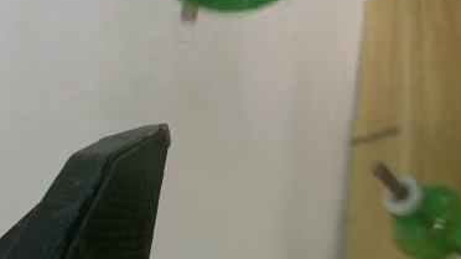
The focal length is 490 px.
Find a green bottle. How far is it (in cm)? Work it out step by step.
Location: (439, 231)
Endpoints: (396, 242), (449, 188)
Apparent span = √((449 − 396)² + (242 − 188)²) = 76 px
Real span ≈ 3.9 cm
Depth = focal length × real span ÷ apparent span = 490 × 3.9 ÷ 76 = 25.1 cm
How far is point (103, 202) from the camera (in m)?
0.069
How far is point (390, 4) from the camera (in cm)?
50.2
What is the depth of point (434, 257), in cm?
25.3
